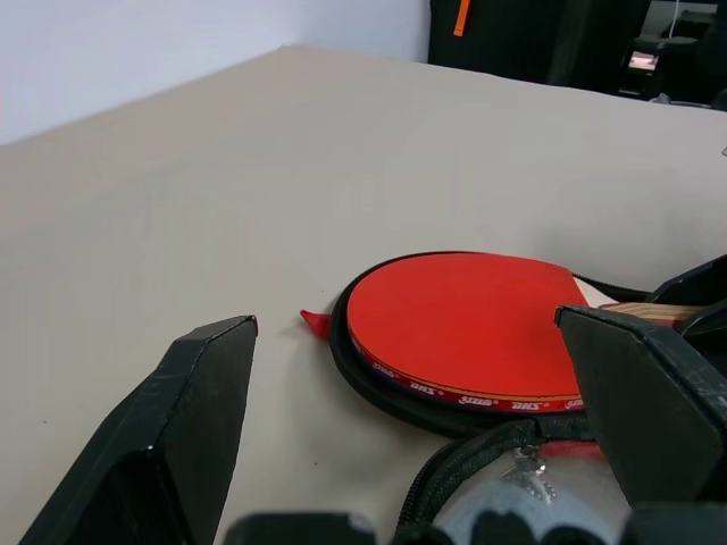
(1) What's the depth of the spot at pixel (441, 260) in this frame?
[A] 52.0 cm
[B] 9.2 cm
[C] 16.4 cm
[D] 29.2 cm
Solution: [D]
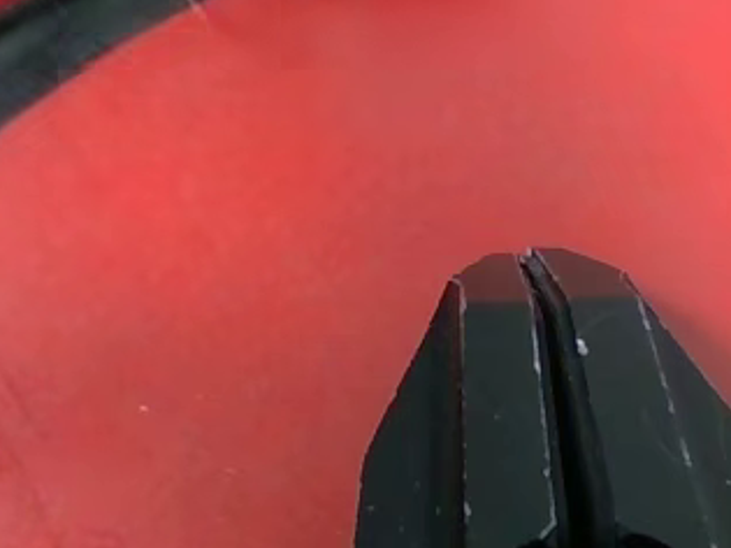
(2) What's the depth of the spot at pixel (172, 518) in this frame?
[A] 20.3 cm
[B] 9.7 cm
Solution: [B]
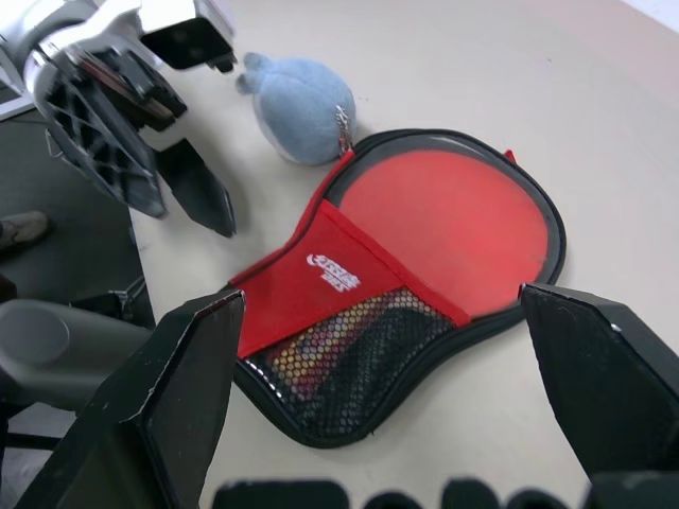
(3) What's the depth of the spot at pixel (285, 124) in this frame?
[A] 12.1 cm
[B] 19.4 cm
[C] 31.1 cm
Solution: [C]
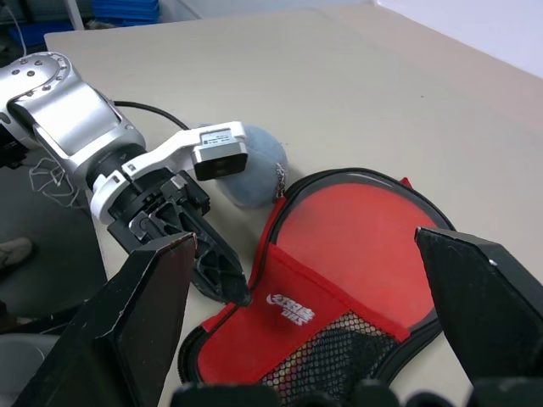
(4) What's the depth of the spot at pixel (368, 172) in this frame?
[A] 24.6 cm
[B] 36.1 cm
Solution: [B]
